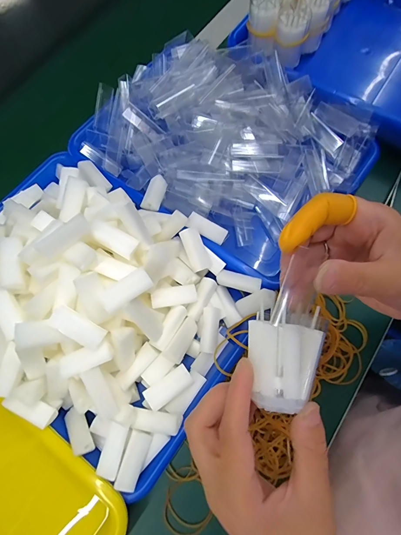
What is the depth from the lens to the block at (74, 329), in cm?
25.0
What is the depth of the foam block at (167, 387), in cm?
27.7
